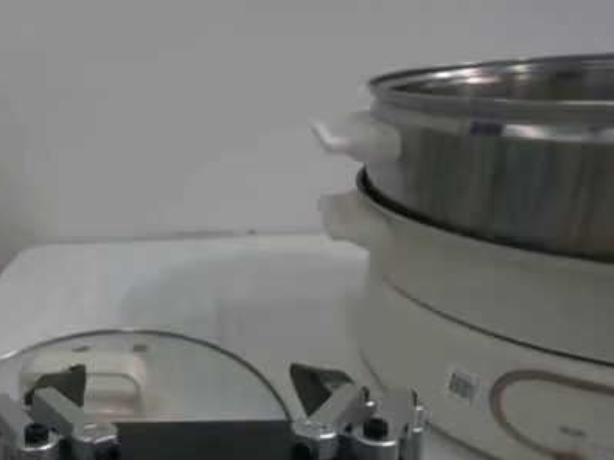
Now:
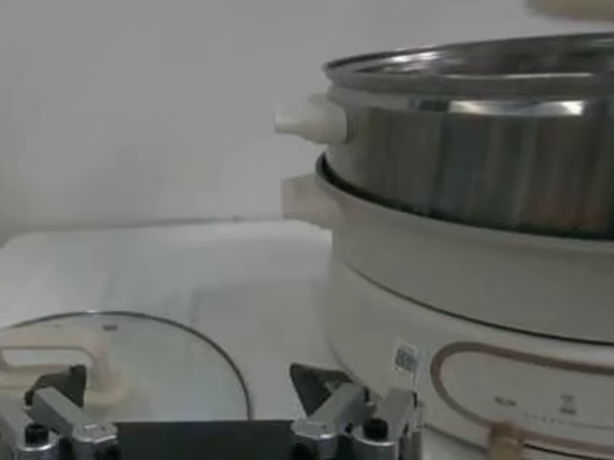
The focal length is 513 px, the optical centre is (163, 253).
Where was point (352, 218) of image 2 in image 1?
[400, 239]
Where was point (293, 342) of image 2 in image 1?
[326, 362]
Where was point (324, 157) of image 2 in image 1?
[364, 174]
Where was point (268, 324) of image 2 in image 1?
[298, 342]
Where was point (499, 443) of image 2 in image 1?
out of view
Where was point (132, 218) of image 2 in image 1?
[146, 230]
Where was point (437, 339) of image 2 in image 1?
[497, 366]
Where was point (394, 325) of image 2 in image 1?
[446, 350]
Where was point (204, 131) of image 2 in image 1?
[220, 142]
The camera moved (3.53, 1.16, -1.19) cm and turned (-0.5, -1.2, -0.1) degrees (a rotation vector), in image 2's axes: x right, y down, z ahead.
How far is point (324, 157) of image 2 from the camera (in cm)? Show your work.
Match in image 1: (364, 174)
Lens distortion: small
Without the rotation = (364, 174) rotated by (0.5, 1.2, 0.1) degrees = (377, 169)
Disparity in x = 377 - 324 = 53 px
Pixels from centre = 377 - 163 = 214 px
Depth = (focal length * move right - pixels from centre * move ahead) / disparity = (513 * 3.53 - 214 * (-1.19)) / 53 = (1810.89 - (-254.66)) / 53 = 2065.55 / 53 = 39.0 cm
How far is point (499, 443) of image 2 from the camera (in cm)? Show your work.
Match in image 1: out of view, so can't triangulate
Estimated depth: about 27.3 cm
